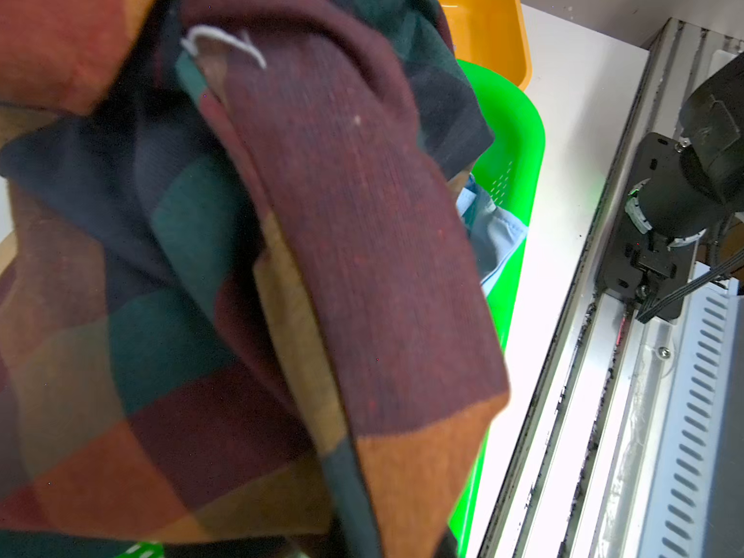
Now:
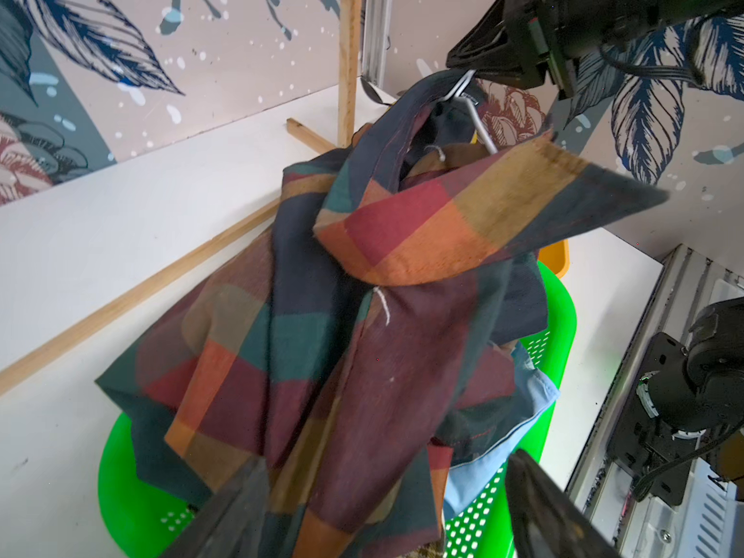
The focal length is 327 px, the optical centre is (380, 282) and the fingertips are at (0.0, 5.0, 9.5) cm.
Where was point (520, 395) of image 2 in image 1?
[481, 244]
